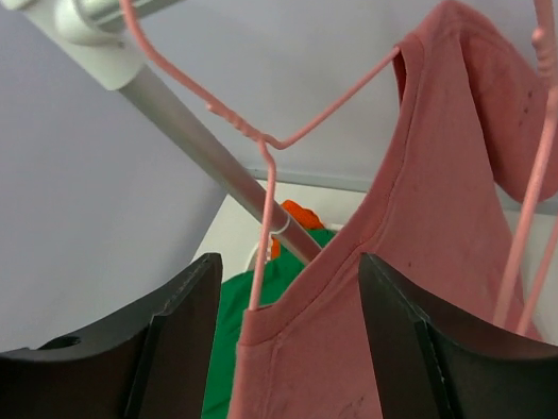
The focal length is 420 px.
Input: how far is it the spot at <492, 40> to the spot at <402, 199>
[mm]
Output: ~175 mm
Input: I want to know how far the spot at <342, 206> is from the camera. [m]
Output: Roughly 0.795 m from the viewpoint.
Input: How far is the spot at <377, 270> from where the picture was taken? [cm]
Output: About 11.7 cm.
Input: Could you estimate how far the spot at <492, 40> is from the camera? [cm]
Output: About 33.7 cm from the camera.
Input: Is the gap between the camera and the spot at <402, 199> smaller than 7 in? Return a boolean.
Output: False
